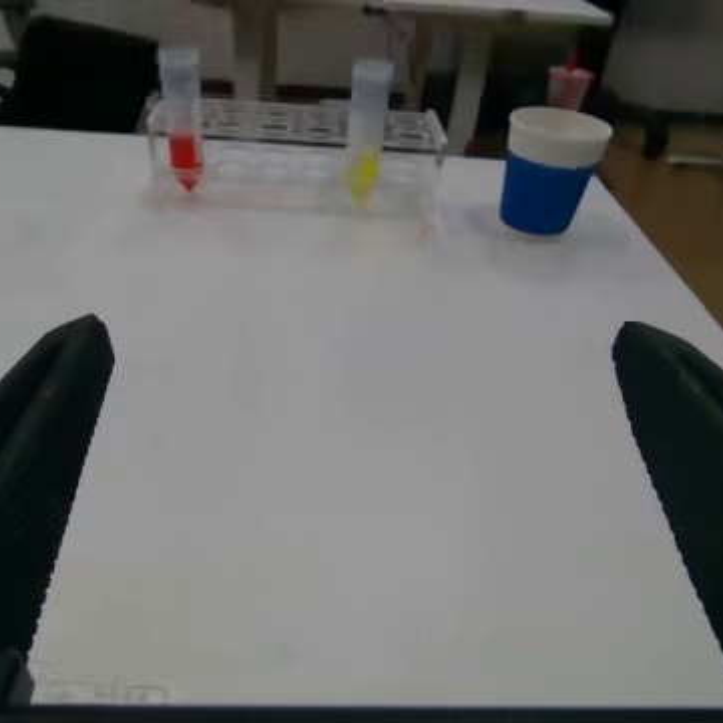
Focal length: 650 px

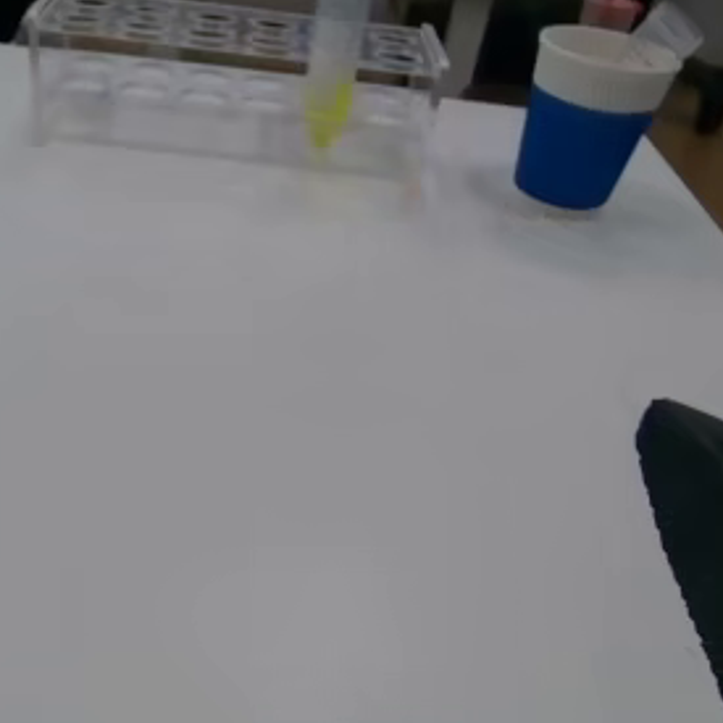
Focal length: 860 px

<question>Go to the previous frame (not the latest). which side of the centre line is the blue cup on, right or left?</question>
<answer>right</answer>
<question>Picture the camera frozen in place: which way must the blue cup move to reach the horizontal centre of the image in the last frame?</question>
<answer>left</answer>
